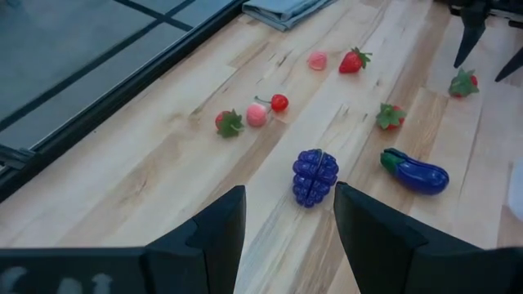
> If an editor dragged the two together until they overlapped, respecting occlusion by depth, which of the strawberry located at (355, 60) or the roundish dark purple fruit located at (315, 167) would stay fully visible?
the roundish dark purple fruit
> If only the left half of the picture were blacked out, would the eggplant located at (422, 176) be mostly blacked out too?
no
> Looking through the wrist camera, on which side of the gripper would you find the strawberry located at (355, 60): right or left?
right
> Which side of the strawberry located at (355, 60) would you tap to send it away from the middle of the picture, right or left?
left
> Would `dist(the roundish dark purple fruit located at (315, 167)) < dist(the strawberry located at (355, 60))` evaluate to true, with dist measured from the camera?
yes
> With pixel x growing to the right, is the gripper's x-coordinate larger or smaller than the roundish dark purple fruit located at (315, 167)'s in the camera image?
smaller
